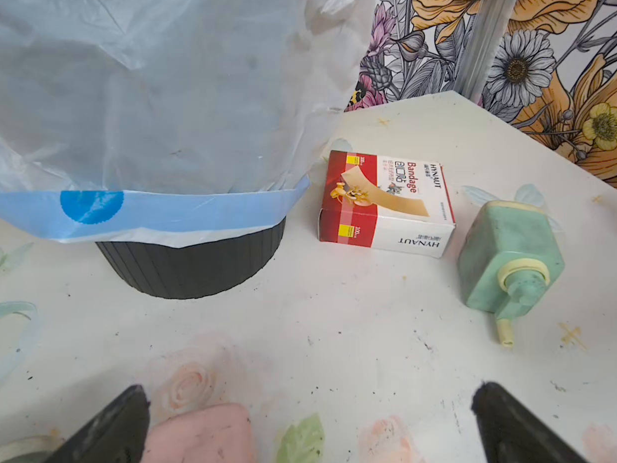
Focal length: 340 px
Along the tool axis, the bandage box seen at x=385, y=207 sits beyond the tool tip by 24.8 centimeters.
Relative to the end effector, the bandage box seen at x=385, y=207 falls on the right.
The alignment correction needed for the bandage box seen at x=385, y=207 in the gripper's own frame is 7.0 centimeters to the right and 6.0 centimeters down.
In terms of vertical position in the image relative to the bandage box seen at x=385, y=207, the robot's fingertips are further down.
